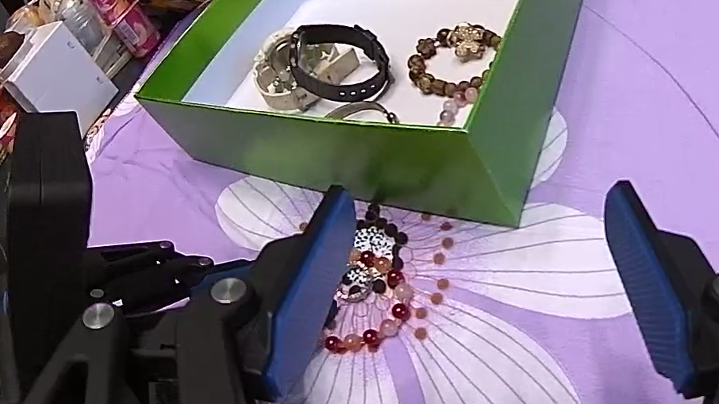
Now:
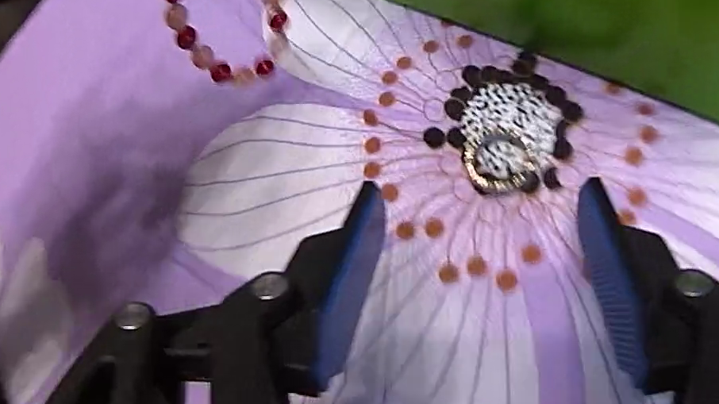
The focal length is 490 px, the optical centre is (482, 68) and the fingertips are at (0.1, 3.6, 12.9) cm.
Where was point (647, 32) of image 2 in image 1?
[444, 175]
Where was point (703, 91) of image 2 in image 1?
[482, 206]
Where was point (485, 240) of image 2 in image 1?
[359, 325]
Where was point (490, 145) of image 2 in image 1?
[356, 269]
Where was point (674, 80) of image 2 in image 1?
[463, 203]
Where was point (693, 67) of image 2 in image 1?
[475, 191]
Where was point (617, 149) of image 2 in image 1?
[429, 256]
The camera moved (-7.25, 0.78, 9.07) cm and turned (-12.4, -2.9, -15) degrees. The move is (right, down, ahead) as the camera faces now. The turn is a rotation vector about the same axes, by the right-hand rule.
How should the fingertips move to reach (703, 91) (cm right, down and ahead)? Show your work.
Same point in image 1: (482, 206)
Lens distortion: too large to triangulate
Depth: about 13.9 cm
Right of the camera: about 6.8 cm
Down from the camera: about 0.7 cm
Offset = (right, down, depth) - fingertips = (6.8, 0.7, 13.9) - (0.1, 3.6, 12.9) = (6.7, -2.9, 1.0) cm
Between the fingers? no
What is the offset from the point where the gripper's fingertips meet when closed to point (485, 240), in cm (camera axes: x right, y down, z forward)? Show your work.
Same point in image 1: (359, 325)
Lens distortion: too large to triangulate
Depth: about 13.7 cm
Right of the camera: about 0.1 cm
Down from the camera: about 5.0 cm
Offset = (right, down, depth) - fingertips = (0.1, 5.0, 13.7) - (0.1, 3.6, 12.9) = (0.0, 1.4, 0.8) cm
Between the fingers? maybe
